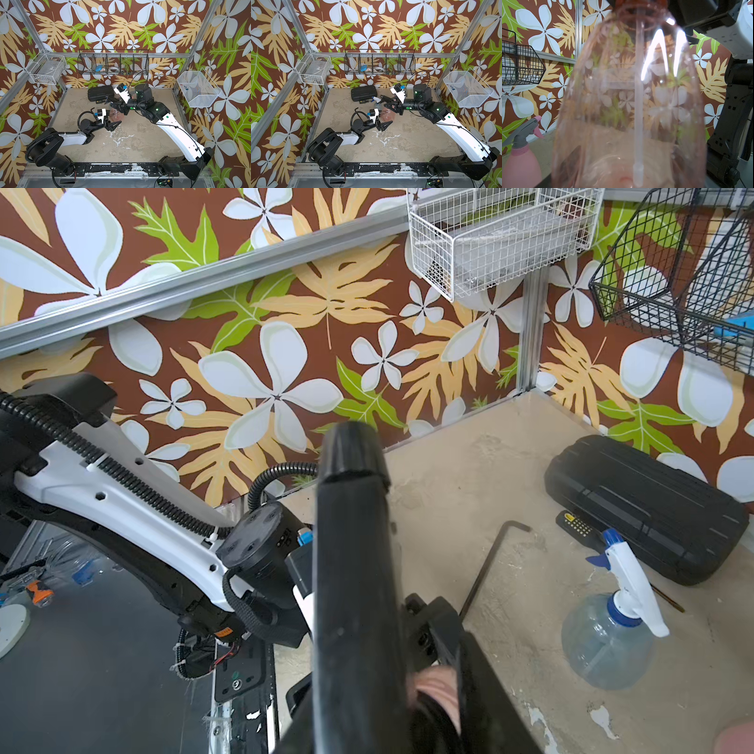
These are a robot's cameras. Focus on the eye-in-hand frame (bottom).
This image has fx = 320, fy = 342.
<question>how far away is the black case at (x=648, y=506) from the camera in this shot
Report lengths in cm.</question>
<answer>Roughly 43.0 centimetres</answer>
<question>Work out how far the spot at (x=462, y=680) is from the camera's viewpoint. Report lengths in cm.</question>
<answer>Roughly 7.6 centimetres</answer>
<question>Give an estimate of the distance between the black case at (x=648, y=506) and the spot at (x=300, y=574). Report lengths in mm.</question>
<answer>Roughly 509 millimetres</answer>
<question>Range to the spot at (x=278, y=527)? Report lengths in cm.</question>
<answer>Roughly 22.3 centimetres</answer>
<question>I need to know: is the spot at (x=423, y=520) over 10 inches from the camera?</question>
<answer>Yep</answer>
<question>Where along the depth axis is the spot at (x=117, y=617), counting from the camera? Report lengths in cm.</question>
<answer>Roughly 62.2 centimetres</answer>
